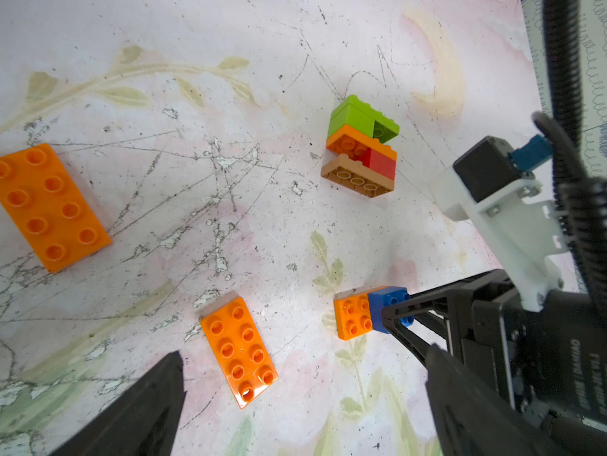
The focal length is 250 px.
Who is nearer to the camera, the spot at pixel column 338, row 150 or the spot at pixel column 297, row 340?
The spot at pixel column 297, row 340

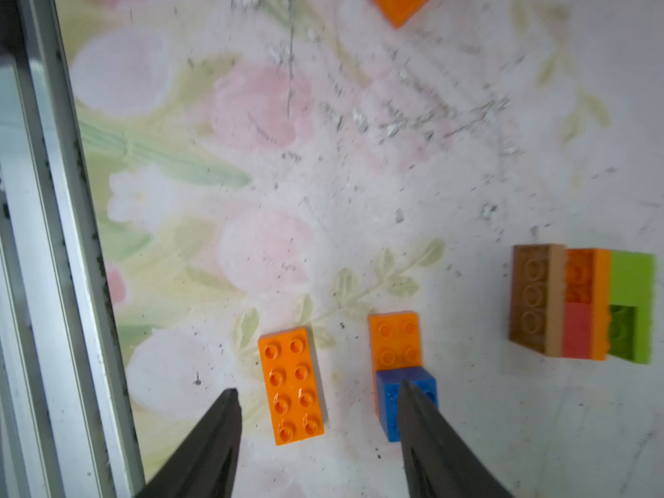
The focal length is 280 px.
Who is nearer to the camera, the spot at pixel column 589, row 188 or the spot at pixel column 85, row 203?
The spot at pixel column 85, row 203

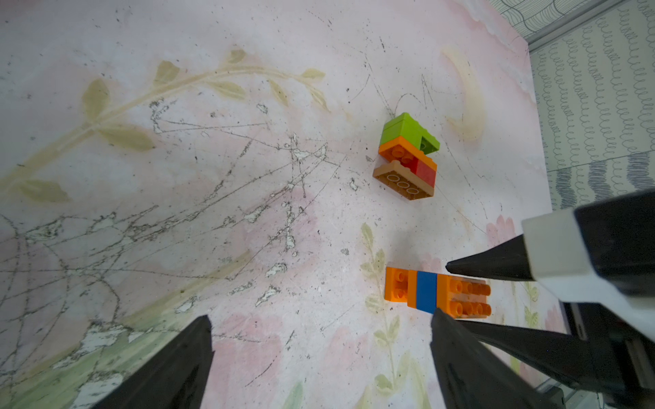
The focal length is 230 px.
Who is nearer to the camera, the spot at pixel column 390, row 319 or the spot at pixel column 591, row 149?
The spot at pixel column 390, row 319

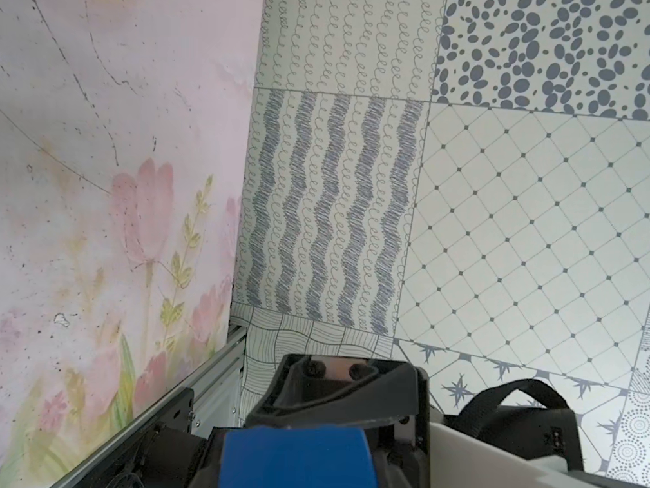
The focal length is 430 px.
Who is nearer to the camera, the spot at pixel column 14, row 271 or the spot at pixel column 558, row 269?
The spot at pixel column 14, row 271

